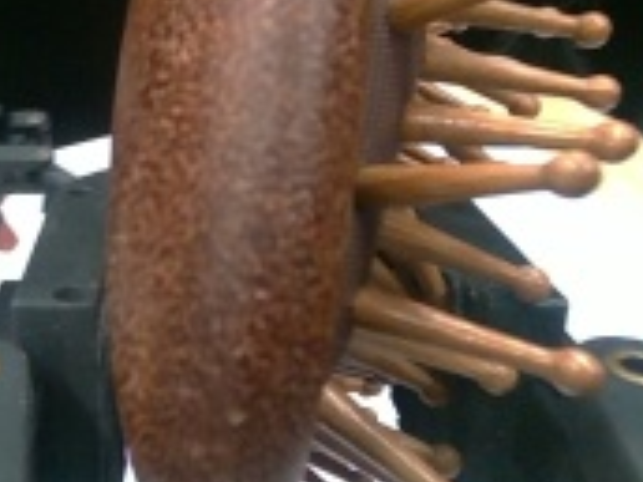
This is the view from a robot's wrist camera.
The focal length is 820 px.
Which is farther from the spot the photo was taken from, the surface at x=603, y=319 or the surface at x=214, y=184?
the surface at x=603, y=319
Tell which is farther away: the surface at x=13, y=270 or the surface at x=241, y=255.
the surface at x=13, y=270
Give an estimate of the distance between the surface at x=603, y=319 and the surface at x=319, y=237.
426 mm
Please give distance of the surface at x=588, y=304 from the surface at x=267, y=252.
433 mm
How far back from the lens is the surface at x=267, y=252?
59 mm
